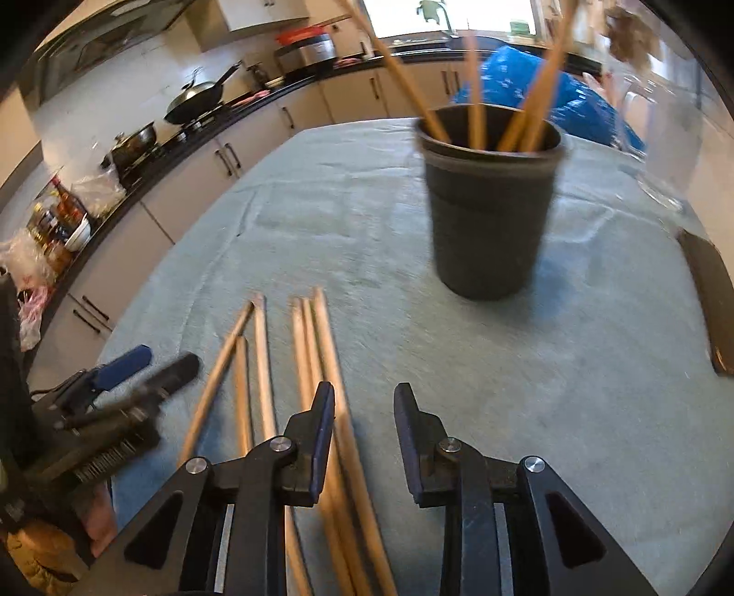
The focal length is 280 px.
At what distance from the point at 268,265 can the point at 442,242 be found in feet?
0.51

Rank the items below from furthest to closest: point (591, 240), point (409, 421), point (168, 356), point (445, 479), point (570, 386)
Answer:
1. point (168, 356)
2. point (591, 240)
3. point (570, 386)
4. point (409, 421)
5. point (445, 479)

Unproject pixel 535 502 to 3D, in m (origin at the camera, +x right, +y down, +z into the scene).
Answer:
(0.045, 0.048, 0.051)

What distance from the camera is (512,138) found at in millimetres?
113

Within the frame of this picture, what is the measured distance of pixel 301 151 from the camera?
39.0cm

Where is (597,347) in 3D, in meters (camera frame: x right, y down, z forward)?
(0.140, 0.019, 0.124)

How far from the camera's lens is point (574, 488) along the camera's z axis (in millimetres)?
89

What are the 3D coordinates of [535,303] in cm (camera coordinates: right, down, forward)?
(10.8, -0.8, 15.2)

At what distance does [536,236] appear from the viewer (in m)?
0.12

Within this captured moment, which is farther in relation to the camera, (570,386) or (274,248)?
(274,248)

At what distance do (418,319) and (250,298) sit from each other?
135 millimetres

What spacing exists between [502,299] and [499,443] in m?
0.09

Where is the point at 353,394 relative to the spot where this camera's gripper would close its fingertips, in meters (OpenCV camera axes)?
(-0.006, 0.007, 0.023)

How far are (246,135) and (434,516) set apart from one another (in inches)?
51.22

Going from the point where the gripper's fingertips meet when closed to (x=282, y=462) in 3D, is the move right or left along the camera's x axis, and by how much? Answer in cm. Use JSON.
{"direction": "left", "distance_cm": 2.4}

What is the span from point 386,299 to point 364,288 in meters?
0.02

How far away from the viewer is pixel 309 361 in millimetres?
170

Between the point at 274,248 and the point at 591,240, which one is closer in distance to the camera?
the point at 591,240

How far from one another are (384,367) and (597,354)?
0.13 metres

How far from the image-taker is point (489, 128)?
123 mm

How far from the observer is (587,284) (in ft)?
0.48

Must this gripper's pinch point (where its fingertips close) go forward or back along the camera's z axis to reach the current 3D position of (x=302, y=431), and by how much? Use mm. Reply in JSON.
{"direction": "back", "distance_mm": 41}

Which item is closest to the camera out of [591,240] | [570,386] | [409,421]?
[409,421]

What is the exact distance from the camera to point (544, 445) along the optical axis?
0.11 meters

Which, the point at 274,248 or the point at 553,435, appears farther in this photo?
the point at 274,248

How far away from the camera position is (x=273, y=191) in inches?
12.77

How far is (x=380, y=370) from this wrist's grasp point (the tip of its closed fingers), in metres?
0.03
